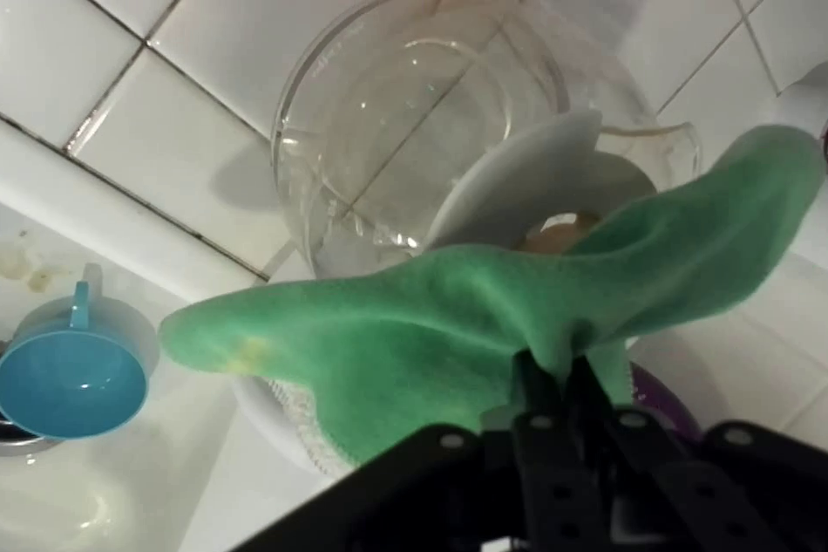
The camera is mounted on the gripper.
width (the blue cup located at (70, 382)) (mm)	103
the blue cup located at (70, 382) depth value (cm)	49
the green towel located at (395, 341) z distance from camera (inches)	7
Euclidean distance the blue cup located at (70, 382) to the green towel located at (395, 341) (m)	0.42
